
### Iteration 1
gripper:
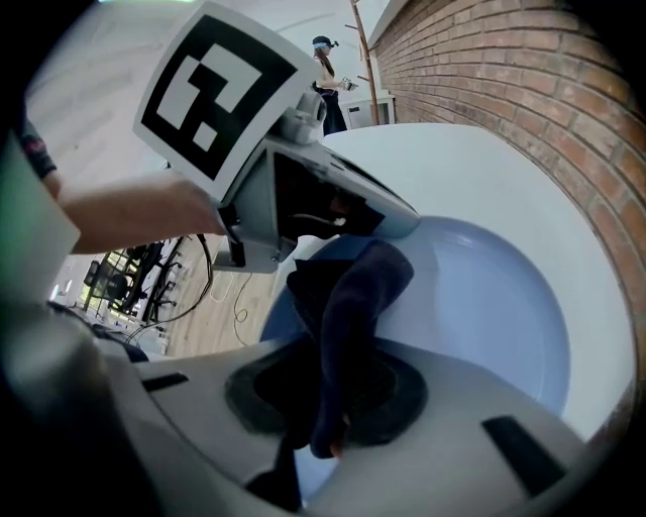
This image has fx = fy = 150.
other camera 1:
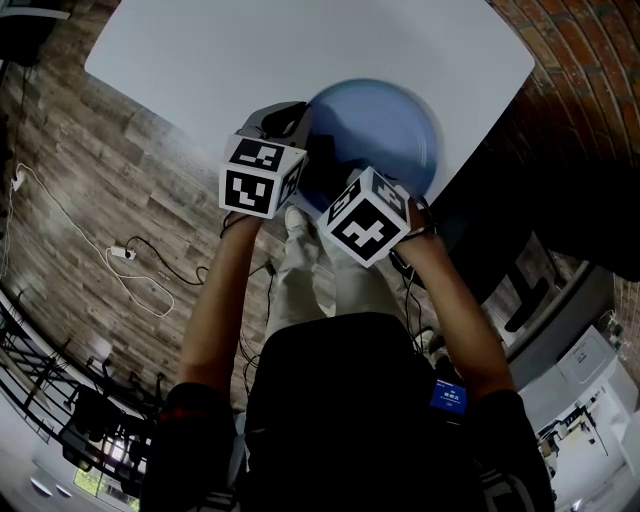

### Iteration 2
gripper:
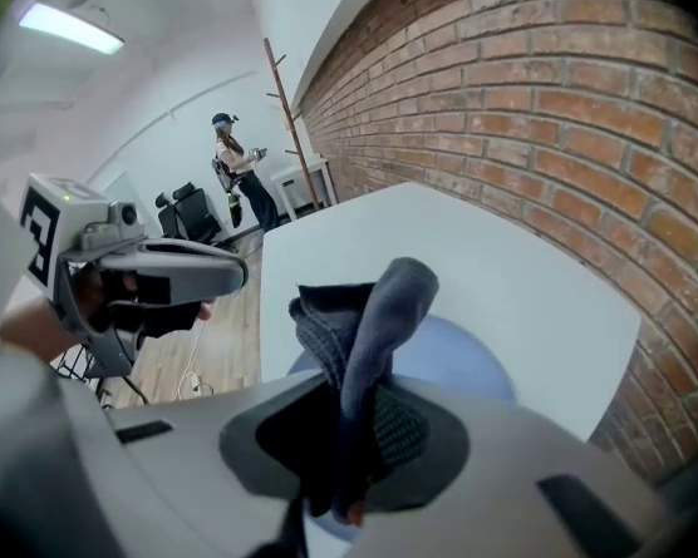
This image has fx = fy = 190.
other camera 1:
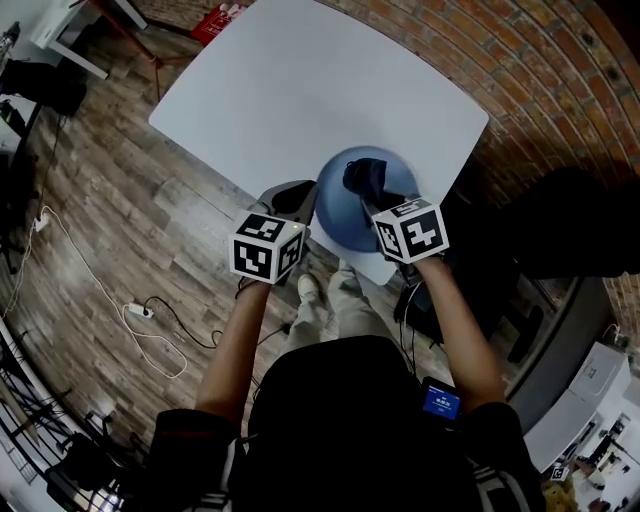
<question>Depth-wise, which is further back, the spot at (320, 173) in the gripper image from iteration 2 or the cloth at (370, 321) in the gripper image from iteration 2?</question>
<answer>The spot at (320, 173) in the gripper image from iteration 2, I'd say.</answer>
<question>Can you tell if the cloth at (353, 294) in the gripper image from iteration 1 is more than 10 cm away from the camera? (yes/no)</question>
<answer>no</answer>
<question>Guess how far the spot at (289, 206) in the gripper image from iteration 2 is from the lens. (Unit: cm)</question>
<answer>Somewhere near 204.5 cm.</answer>
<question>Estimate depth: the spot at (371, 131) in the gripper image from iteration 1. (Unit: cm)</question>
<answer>Somewhere near 38.8 cm.</answer>
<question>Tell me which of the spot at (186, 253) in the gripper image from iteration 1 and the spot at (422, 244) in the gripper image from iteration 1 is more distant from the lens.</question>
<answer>Farther: the spot at (186, 253) in the gripper image from iteration 1</answer>
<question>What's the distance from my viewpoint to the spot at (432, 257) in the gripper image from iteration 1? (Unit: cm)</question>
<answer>It's about 12.7 cm away.</answer>
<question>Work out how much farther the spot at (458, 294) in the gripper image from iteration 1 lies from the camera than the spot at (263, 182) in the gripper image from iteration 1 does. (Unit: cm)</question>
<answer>Estimated 4.2 cm.</answer>
